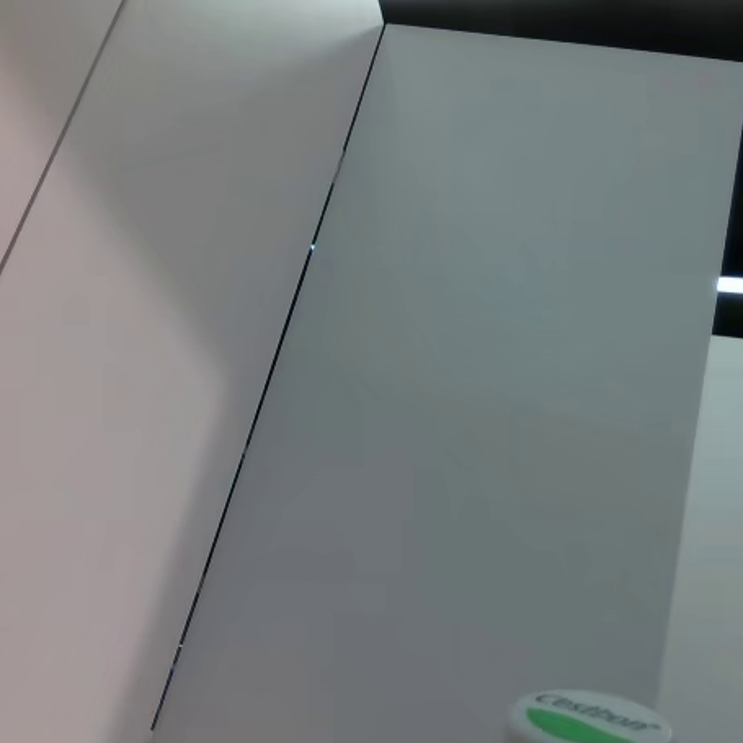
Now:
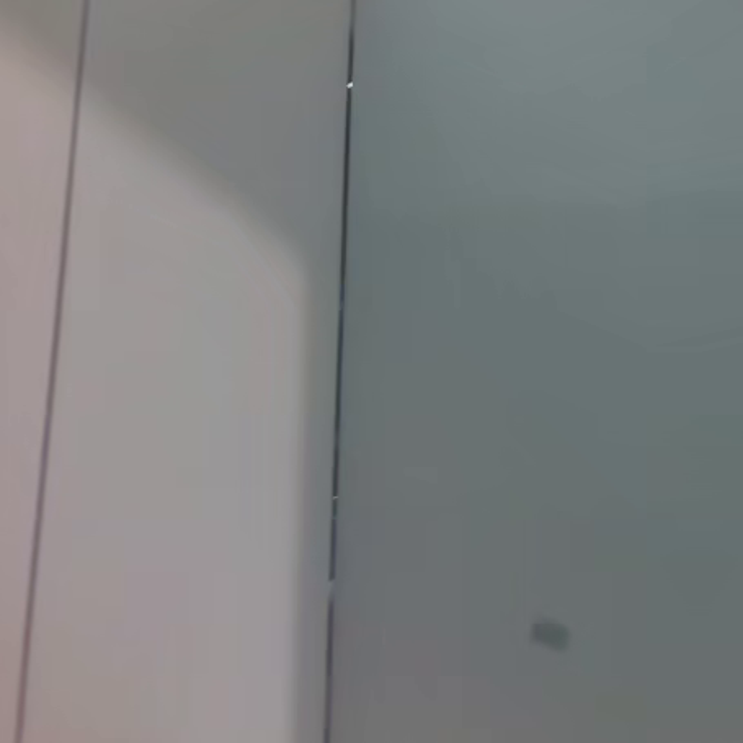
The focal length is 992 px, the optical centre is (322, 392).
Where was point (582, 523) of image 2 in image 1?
[436, 714]
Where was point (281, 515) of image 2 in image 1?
[131, 630]
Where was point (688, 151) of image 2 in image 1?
[613, 374]
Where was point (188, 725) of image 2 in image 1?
out of view
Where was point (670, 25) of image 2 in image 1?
[620, 256]
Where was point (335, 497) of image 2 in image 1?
[192, 626]
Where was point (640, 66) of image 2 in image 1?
[586, 285]
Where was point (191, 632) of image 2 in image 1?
out of view
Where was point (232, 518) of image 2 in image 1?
[79, 619]
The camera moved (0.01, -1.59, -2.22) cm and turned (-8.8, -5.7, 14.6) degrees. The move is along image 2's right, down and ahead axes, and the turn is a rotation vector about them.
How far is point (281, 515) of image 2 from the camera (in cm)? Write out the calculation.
In image 1: (131, 630)
Lens distortion: small
Corrected for the turn = (131, 630) rotated by (8.8, 5.7, -14.6) degrees = (279, 499)
Shift in y = 499 - 515 = -16 px
Pixels from centre = 499 - 392 = 107 px
Depth = (focal length * move down - pixels from centre * move ahead) / shift = (992 * (-1.59) - 107 * (-2.22)) / (-16) = (-1577.28 - (-237.54)) / (-16) = -1339.74 / (-16) = 83.7 cm
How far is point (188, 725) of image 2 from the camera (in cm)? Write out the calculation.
In image 1: out of view, so can't triangulate
Depth: about 69.9 cm
